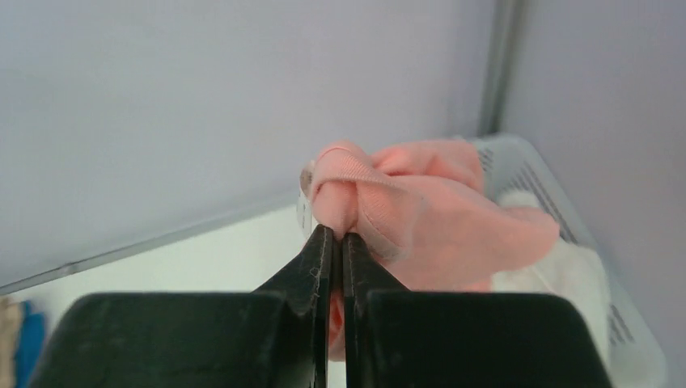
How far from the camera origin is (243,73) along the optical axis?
44.9cm

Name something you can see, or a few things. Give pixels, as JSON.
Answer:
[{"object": "salmon-pink t-shirt", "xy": [436, 217]}]

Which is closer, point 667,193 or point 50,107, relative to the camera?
point 667,193

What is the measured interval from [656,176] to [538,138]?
0.176 meters

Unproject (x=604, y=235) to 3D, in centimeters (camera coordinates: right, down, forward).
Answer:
(28.4, 4.4, 37.9)

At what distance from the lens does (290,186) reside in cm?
66.6

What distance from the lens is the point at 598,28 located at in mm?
299

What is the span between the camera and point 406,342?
0.103ft

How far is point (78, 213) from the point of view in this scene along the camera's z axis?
596mm

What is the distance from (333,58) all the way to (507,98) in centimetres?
25.6

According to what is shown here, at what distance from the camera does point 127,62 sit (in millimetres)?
402

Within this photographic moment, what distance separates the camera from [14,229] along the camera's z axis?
1.933 feet

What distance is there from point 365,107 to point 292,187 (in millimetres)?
221

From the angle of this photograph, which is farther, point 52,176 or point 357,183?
point 52,176

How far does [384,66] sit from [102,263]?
26.46 inches

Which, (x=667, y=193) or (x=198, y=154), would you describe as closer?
(x=667, y=193)

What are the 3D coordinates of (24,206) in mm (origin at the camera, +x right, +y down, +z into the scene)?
(-512, 18, 553)

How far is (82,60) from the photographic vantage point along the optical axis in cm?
38.8
